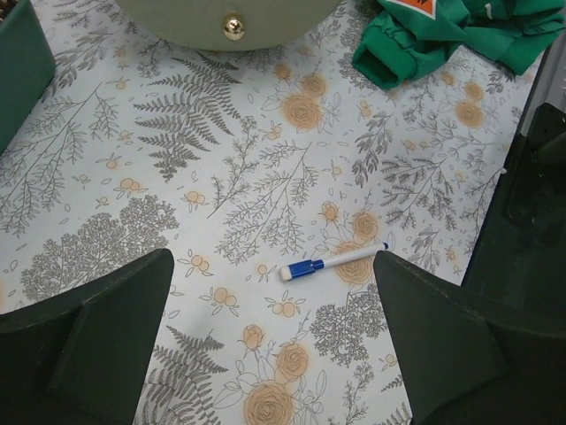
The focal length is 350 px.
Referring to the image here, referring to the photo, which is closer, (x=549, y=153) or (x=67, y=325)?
(x=67, y=325)

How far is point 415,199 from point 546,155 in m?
0.178

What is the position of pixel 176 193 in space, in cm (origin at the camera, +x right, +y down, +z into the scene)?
(-9.2, -2.1, 32.1)

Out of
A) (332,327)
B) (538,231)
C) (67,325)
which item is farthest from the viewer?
(538,231)

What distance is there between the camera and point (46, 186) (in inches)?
11.79

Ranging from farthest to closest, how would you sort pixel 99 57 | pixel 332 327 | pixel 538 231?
pixel 538 231 → pixel 99 57 → pixel 332 327

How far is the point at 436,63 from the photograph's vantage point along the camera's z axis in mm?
421

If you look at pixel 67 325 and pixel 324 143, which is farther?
pixel 324 143

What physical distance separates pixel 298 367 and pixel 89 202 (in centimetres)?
23.0

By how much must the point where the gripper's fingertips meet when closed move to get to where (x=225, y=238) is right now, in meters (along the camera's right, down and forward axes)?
(-0.044, 0.003, 0.167)

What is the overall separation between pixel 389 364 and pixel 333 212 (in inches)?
5.85

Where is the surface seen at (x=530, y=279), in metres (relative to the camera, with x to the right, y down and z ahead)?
(0.272, 0.068, 0.366)

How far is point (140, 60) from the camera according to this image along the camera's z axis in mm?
361

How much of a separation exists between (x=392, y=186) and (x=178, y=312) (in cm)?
24.9

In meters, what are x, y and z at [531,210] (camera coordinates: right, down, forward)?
(0.297, -0.006, 0.397)

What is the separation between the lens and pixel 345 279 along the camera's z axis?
326mm

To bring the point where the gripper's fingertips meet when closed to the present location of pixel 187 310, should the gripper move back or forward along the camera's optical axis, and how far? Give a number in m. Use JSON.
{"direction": "forward", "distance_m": 0.140}

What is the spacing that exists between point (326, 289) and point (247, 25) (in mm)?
263

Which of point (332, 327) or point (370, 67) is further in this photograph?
point (370, 67)

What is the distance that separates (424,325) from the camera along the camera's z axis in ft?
0.329

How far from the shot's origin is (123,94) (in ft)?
1.128

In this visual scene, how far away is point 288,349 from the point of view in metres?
0.295

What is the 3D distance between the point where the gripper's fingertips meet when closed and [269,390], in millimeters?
181

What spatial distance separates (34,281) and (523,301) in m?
0.459

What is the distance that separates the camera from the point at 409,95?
1.381ft

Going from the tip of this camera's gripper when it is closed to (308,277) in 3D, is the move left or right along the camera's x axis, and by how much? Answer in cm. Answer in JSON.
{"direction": "right", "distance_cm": 3.1}

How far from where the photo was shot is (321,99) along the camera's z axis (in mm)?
391
